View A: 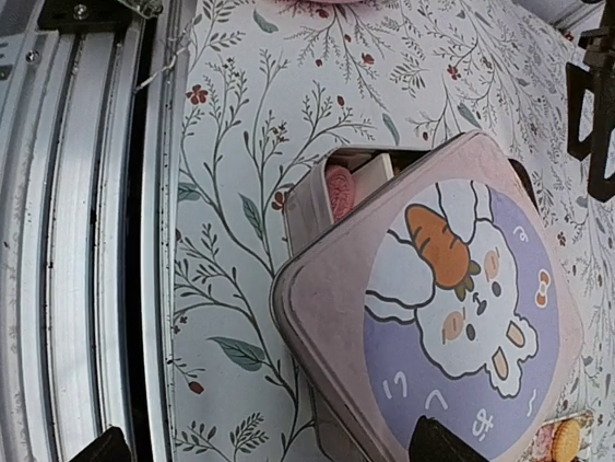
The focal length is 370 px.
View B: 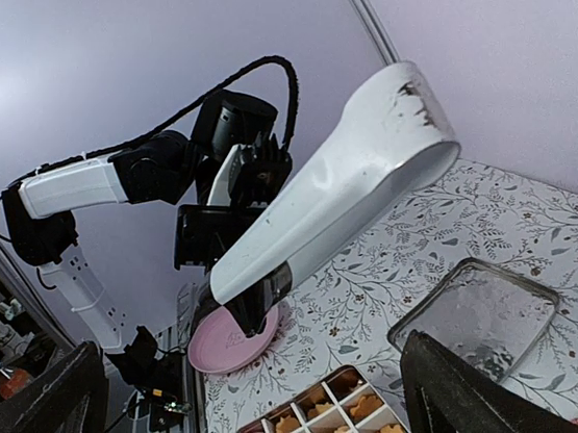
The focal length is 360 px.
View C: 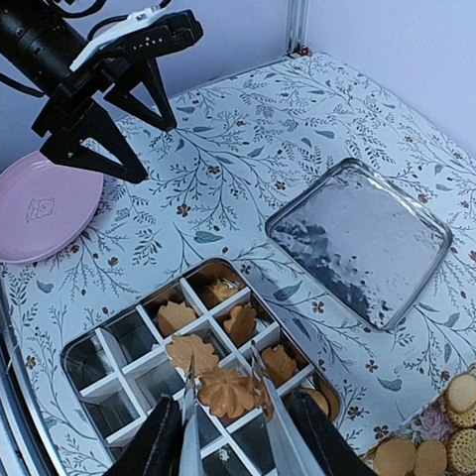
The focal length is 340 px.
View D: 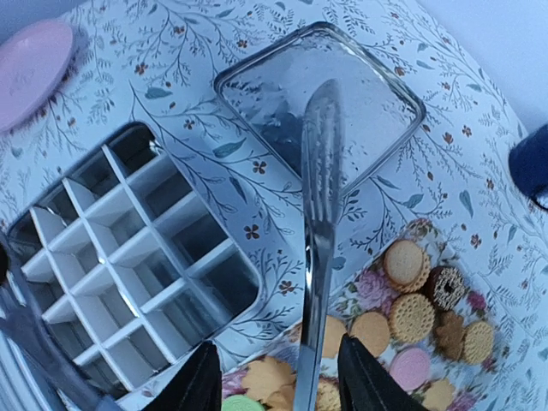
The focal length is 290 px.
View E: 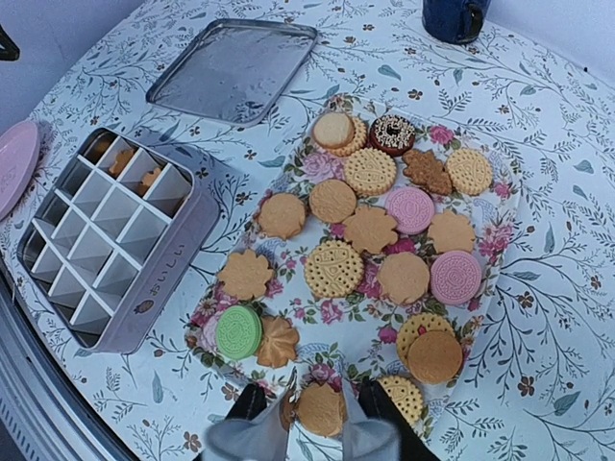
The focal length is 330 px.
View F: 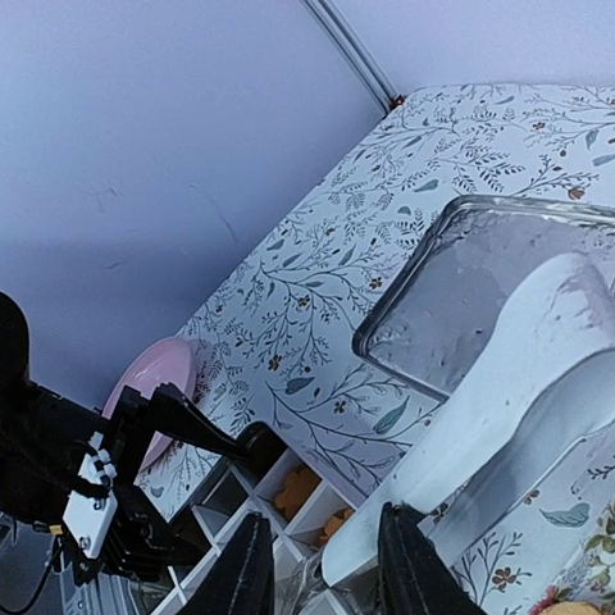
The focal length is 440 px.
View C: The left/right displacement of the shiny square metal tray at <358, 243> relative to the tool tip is 6 inches right.
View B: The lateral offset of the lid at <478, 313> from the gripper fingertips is 12 inches right.
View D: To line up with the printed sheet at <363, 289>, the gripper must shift right.
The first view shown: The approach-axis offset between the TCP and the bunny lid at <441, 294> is 3 inches.
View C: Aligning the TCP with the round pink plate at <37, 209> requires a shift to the left.
